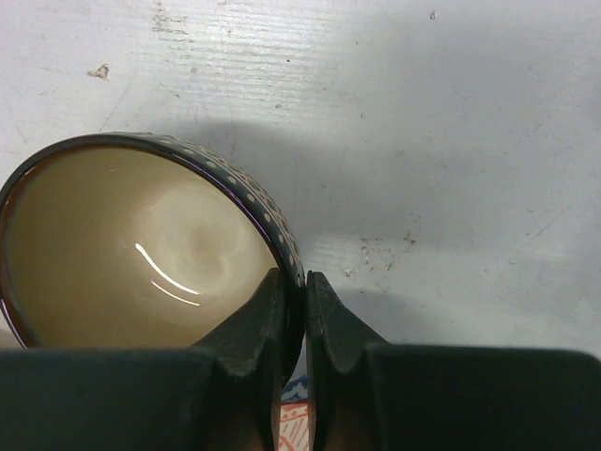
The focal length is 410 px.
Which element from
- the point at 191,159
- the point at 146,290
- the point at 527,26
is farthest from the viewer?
the point at 146,290

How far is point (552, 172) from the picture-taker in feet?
0.565

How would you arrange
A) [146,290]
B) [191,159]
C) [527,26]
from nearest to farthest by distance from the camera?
[191,159], [527,26], [146,290]

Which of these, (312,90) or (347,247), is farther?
(347,247)

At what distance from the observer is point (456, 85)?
165 millimetres

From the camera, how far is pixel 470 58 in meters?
0.161

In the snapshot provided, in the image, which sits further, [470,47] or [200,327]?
[200,327]

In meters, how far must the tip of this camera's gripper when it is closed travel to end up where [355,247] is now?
0.054

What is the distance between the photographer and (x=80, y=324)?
0.541ft

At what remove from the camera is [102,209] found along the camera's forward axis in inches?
6.52

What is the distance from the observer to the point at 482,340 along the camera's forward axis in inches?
8.02

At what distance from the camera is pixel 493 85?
0.163 meters

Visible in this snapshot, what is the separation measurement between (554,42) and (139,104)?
0.174 m

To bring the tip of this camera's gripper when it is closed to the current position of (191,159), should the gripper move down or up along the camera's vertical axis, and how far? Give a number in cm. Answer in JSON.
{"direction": "up", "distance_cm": 3.8}

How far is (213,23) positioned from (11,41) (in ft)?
0.307

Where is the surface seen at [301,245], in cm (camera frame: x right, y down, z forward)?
(0.1, 1.0, 19.7)

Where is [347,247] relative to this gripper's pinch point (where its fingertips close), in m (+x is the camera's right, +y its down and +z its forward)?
(0.025, -0.007, 0.046)

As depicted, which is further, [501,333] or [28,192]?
[501,333]

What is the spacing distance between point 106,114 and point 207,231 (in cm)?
7.2

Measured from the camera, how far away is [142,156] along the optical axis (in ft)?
0.500

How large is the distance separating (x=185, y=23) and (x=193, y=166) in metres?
0.083

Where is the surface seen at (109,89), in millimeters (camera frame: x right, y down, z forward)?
(-86, -61, 182)

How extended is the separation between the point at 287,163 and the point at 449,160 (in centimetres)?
7.1

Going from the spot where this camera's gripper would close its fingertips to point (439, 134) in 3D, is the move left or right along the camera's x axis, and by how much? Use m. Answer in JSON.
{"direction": "right", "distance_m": 0.061}

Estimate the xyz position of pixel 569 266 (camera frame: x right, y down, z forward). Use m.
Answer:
(0.124, 0.019, 0.185)

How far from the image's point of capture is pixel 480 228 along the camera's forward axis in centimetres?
18.4

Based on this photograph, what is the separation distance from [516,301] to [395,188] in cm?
8.2
